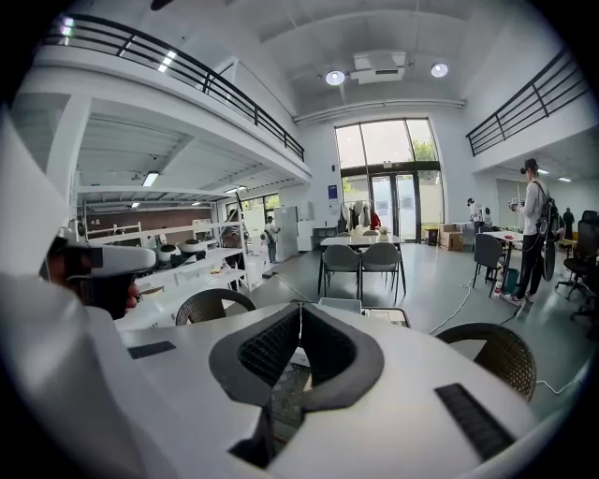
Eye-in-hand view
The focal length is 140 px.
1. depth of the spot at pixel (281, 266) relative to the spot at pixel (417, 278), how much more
about 1.68 meters
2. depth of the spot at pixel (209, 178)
about 3.64 meters
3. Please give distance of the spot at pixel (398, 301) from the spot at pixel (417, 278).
about 0.84 meters
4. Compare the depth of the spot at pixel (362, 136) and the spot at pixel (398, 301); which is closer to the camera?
the spot at pixel (398, 301)
